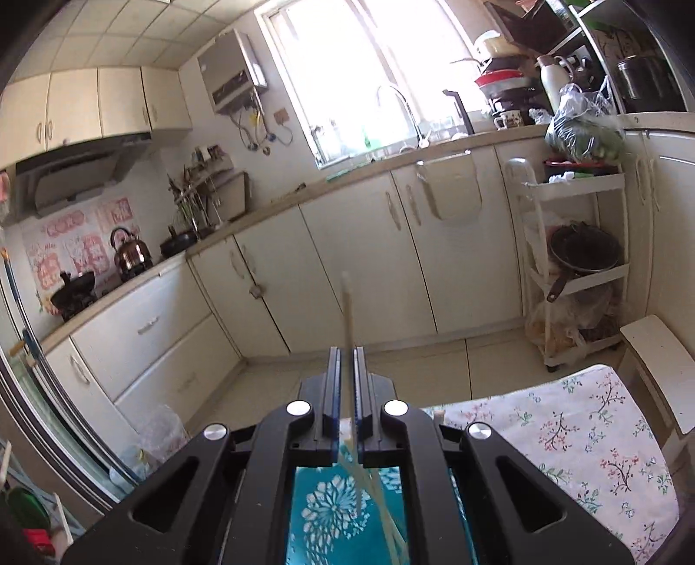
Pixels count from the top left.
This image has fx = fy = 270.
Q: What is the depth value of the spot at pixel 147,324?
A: 98 cm.
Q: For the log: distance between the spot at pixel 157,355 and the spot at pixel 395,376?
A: 109 cm.
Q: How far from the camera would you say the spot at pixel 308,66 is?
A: 119 cm.
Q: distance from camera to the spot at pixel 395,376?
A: 103 cm.
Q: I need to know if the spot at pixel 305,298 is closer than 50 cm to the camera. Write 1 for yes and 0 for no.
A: 0
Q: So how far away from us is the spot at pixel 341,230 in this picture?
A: 100 cm.
